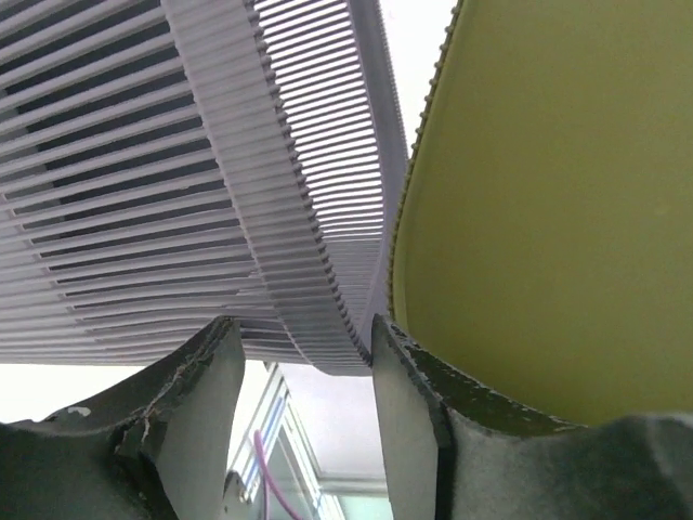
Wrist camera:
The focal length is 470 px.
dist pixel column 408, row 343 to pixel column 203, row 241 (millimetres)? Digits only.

71

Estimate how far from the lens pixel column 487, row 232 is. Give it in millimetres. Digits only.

143

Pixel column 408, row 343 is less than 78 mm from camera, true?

no

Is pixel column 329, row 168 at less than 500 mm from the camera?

yes

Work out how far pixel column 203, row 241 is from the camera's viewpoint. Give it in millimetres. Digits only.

142

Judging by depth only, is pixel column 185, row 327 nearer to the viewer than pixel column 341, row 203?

yes

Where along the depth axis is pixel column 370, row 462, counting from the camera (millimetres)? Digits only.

865

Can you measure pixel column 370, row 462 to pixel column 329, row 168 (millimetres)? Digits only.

671

